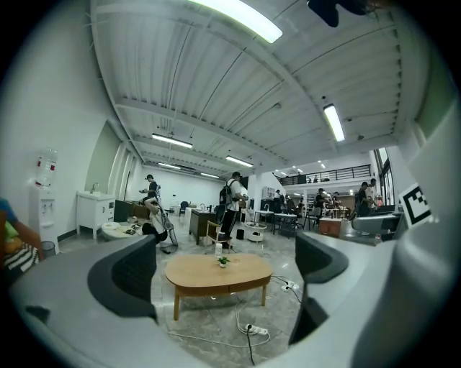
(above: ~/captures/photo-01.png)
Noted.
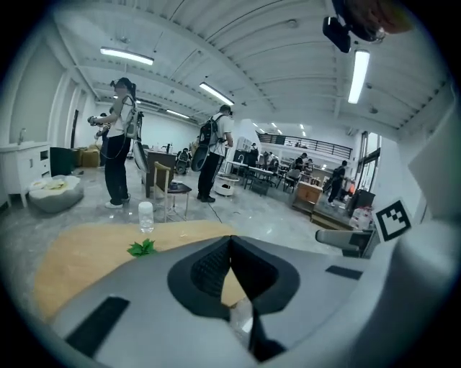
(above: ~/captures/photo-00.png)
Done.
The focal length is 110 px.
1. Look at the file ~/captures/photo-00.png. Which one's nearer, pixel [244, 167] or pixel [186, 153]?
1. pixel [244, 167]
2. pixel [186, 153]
2
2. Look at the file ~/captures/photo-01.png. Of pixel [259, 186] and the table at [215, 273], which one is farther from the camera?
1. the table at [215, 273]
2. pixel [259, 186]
2
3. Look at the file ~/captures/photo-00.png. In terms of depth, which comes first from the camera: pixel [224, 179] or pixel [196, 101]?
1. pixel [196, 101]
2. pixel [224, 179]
2
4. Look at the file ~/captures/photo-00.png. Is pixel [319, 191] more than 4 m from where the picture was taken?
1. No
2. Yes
1
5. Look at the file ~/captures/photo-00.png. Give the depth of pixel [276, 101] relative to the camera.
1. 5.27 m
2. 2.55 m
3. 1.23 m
2
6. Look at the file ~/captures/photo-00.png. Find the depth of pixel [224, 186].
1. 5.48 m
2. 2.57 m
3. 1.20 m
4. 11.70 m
2
